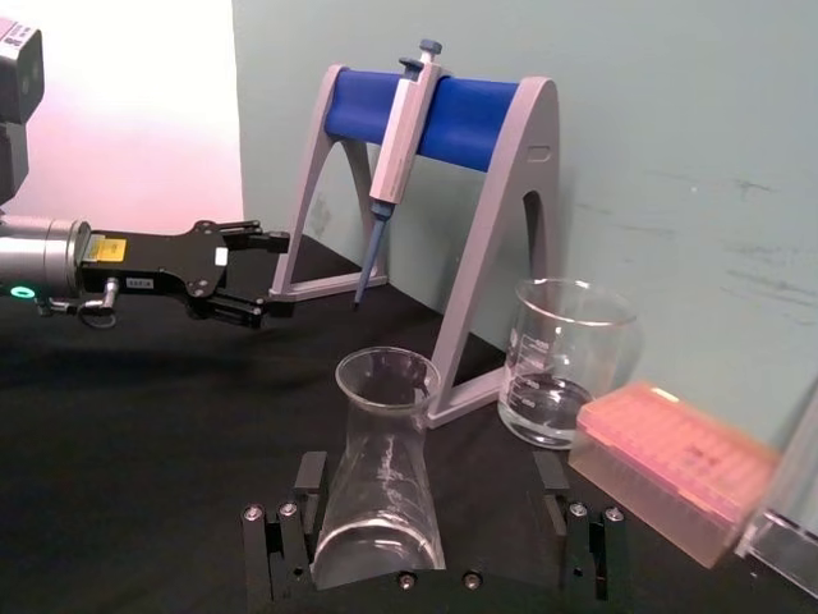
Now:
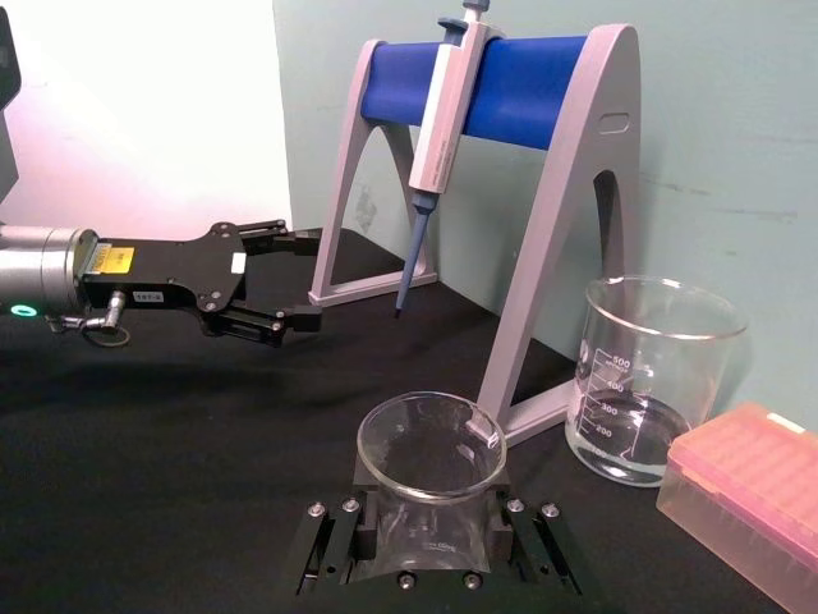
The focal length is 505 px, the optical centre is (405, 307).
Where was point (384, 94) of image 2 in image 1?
[346, 113]
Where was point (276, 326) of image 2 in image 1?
[257, 311]
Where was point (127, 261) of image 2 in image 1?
[120, 251]
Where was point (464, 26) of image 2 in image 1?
[421, 65]
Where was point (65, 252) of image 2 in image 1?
[67, 241]
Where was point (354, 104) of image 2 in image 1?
[318, 120]
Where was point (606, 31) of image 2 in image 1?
[533, 81]
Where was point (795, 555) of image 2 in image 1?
[663, 487]
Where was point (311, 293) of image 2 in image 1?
[272, 290]
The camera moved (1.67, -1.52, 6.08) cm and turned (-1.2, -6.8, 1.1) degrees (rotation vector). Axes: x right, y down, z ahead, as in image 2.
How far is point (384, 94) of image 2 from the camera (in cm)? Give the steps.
Same point in image 1: (346, 113)
Lens distortion: small
Corrected for the turn = (346, 113) rotated by (1.2, 6.8, -1.1) degrees = (402, 103)
Shift in x = 402 - 384 = 18 px
Pixels from centre = 402 - 405 = -3 px
Depth = (focal length * move right - pixels from centre * move ahead) / shift = (505 * 1.67 - (-3) * 6.08) / 18 = (843.35 - (-18.24)) / 18 = 861.59 / 18 = 47.9 cm
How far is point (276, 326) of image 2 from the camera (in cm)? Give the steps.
Same point in image 1: (257, 311)
Lens distortion: small
Corrected for the turn = (257, 311) rotated by (1.2, 6.8, -1.1) degrees = (320, 303)
Shift in x = 320 - 276 = 44 px
Pixels from centre = 320 - 405 = -85 px
Depth = (focal length * move right - pixels from centre * move ahead) / shift = (505 * 1.67 - (-85) * 6.08) / 44 = (843.35 - (-516.8)) / 44 = 1360.15 / 44 = 30.9 cm
